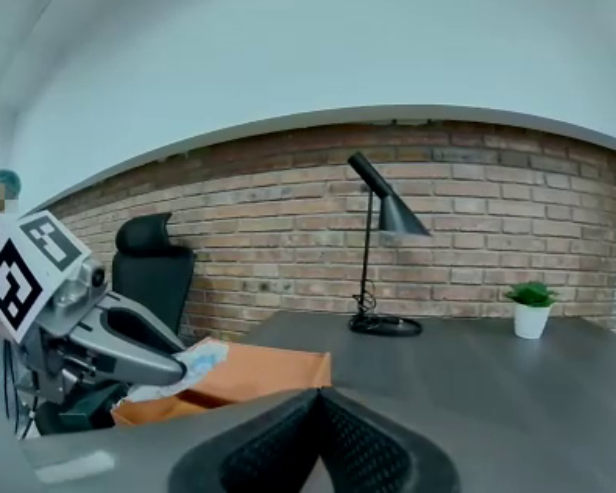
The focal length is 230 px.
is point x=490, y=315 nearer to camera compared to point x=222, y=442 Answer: no
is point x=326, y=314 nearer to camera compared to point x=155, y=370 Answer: no
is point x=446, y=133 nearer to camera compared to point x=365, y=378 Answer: no
